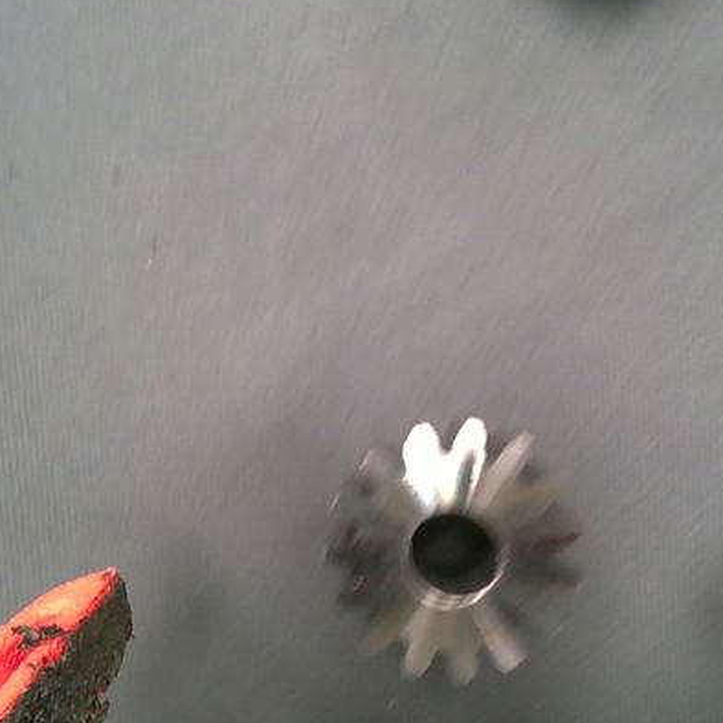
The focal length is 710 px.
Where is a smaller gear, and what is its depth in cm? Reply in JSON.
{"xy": [437, 584], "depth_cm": 12.0}
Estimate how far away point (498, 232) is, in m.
0.14
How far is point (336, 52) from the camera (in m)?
0.13
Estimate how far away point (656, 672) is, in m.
0.14
